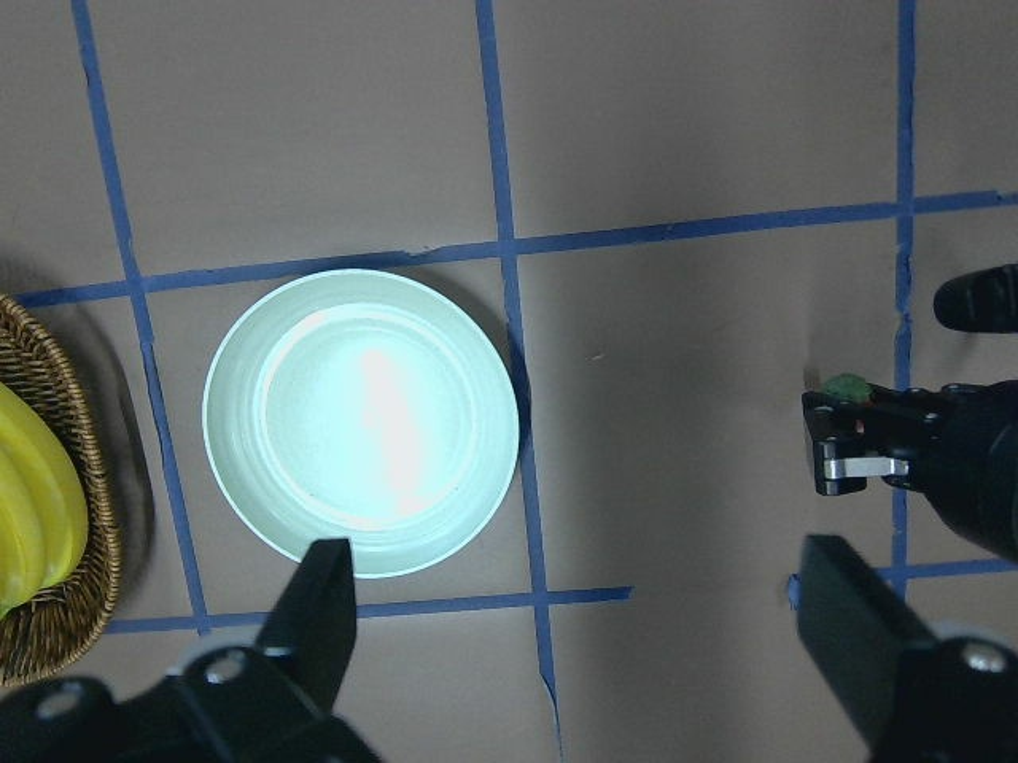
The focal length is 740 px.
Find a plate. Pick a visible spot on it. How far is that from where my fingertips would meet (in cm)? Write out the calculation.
Where the fingertips would meet: at (574, 559), depth ~ 15.9 cm
Plate: at (361, 420), depth ~ 47.4 cm
Forward = object depth - fingertip depth = 47.4 - 15.9 = 31.5 cm
Right of the fingertips ~ -11.3 cm
Down from the fingertips ~ -1.2 cm
Distance = sqrt(forward**2 + right**2 + down**2) = sqrt(31.5**2 + (-11.3)**2 + (-1.2)**2) = 33.5 cm
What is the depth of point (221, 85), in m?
0.437
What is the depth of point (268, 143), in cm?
44.4
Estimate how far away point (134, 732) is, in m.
0.096
